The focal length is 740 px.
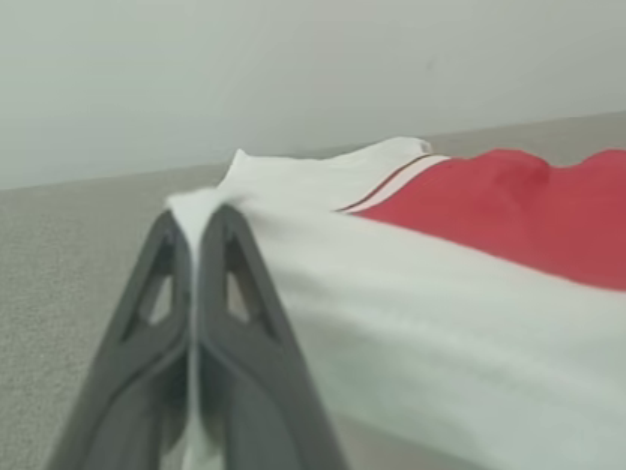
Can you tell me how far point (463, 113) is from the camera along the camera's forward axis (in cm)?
71.0

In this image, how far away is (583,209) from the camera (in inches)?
15.93

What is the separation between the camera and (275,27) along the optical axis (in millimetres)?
636

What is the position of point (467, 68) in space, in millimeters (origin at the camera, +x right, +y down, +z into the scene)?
(139, -152, 693)

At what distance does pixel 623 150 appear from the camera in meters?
0.462

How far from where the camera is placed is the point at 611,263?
0.363m

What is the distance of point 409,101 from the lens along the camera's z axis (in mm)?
694

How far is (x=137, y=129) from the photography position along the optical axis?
645mm

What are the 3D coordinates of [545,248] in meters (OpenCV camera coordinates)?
(0.109, 0.006, 0.371)

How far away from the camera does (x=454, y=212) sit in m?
0.396

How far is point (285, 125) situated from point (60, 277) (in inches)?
14.11

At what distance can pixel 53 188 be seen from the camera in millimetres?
452

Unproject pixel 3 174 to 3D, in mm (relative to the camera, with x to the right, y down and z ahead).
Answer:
(-281, -54, 631)
